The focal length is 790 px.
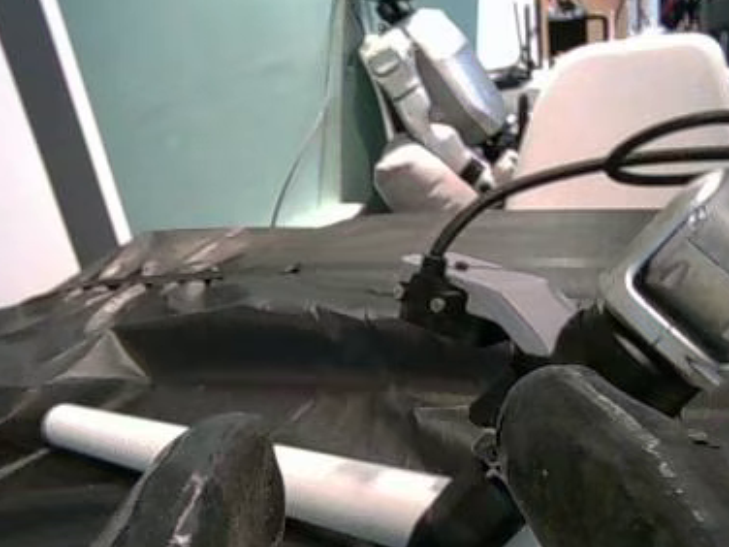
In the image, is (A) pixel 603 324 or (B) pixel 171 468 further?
(A) pixel 603 324

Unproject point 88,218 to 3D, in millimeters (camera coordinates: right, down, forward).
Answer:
(-289, -56, 818)

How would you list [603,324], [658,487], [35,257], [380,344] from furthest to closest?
[35,257] → [380,344] → [603,324] → [658,487]

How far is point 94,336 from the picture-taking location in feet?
1.714

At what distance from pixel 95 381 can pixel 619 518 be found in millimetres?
447

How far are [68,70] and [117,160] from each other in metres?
0.103

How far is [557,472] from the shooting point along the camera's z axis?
8.7cm

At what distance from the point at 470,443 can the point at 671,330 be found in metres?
0.138

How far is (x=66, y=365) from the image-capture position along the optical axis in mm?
491

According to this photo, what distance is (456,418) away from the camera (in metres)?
0.400

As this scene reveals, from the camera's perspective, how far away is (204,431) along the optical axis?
88mm

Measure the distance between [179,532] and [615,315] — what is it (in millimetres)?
233

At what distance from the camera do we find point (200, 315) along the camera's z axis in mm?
518

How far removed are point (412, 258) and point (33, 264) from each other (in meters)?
0.545

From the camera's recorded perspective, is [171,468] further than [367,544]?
No

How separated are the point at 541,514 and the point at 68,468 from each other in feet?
1.245

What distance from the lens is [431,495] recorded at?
1.039 feet

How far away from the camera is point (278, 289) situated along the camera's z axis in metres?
0.533

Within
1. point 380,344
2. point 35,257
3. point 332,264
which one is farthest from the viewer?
point 35,257

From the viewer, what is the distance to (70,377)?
476 mm

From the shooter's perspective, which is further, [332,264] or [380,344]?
[332,264]

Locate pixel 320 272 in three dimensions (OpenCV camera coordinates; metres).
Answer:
(-0.031, 0.001, 0.560)

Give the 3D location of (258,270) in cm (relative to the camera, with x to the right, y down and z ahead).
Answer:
(-7.8, 0.0, 58.4)
